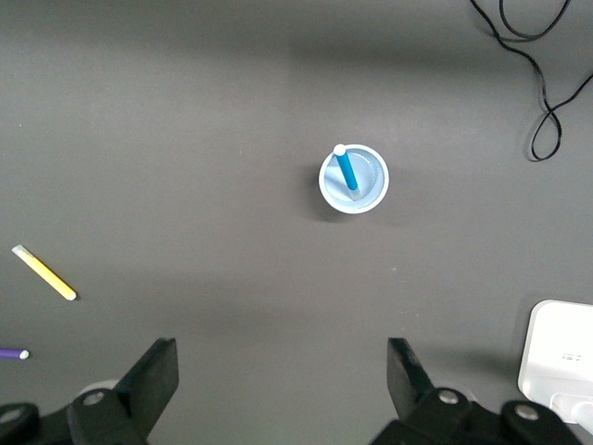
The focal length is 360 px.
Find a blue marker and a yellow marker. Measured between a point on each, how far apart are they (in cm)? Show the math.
Blue marker: pixel (340, 153), depth ≈ 45.3 cm
Yellow marker: pixel (21, 252), depth ≈ 60.7 cm
Offset across the image ≈ 54.4 cm
Depth offset = 60.7 − 45.3 = 15.4 cm
Total distance = √(offset across the image² + depth offset²) = √(54.4² + 15.4²) = 56.5 cm
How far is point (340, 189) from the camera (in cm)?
56.0
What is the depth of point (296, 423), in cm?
62.2
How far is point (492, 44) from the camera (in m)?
0.53
